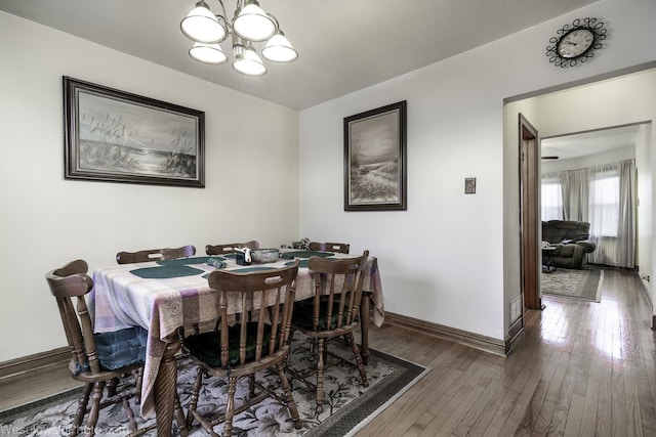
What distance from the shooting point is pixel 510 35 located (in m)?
2.50

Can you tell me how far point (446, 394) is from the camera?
1.97 meters

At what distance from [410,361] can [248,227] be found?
232cm

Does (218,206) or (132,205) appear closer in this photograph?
(132,205)

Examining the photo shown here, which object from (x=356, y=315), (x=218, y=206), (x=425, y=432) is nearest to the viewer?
(x=425, y=432)

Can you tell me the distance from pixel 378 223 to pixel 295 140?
1.77 meters

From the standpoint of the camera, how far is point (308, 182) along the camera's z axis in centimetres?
423

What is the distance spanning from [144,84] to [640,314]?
5859mm

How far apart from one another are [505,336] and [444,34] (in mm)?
2579

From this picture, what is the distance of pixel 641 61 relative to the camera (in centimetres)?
198

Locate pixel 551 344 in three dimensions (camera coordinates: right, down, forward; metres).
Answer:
(2.02, 1.14, 2.73)

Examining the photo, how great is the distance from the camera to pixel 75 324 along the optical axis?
53.6 inches

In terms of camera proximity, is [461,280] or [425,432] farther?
[461,280]

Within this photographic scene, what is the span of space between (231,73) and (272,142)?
1.02 meters

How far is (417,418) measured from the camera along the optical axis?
1.74 metres

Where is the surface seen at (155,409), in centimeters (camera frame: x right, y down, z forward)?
(-80, 88, 140)

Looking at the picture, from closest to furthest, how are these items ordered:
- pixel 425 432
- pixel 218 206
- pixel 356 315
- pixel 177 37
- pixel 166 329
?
pixel 166 329, pixel 425 432, pixel 356 315, pixel 177 37, pixel 218 206

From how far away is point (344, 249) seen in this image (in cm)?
281

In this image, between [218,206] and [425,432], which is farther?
[218,206]

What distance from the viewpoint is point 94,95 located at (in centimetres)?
255

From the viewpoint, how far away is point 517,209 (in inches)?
119

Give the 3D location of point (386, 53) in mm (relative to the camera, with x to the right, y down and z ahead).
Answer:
(540, -1513, 2773)

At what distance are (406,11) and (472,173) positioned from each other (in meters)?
1.43
